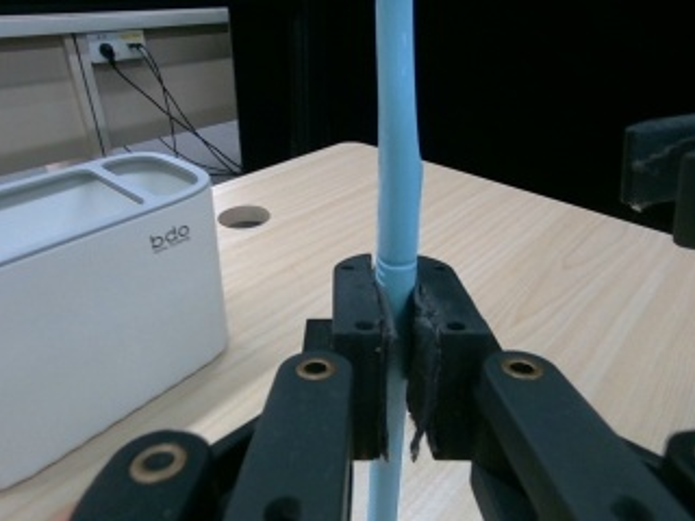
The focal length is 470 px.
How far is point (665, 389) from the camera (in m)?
0.275
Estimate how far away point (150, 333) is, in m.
0.236
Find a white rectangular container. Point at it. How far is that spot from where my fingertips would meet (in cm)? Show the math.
Where the fingertips would meet: at (392, 292), depth ≈ 11.4 cm
White rectangular container: at (59, 296), depth ≈ 19.2 cm
Ahead = object depth - fingertip depth = 19.2 - 11.4 = 7.8 cm
Right of the fingertips ≈ -12.9 cm
Down from the fingertips ≈ 0.7 cm
Distance = sqrt(ahead^2 + right^2 + down^2) = sqrt(7.8^2 + (-12.9)^2 + 0.7^2) = 15.1 cm
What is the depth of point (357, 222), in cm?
44.7
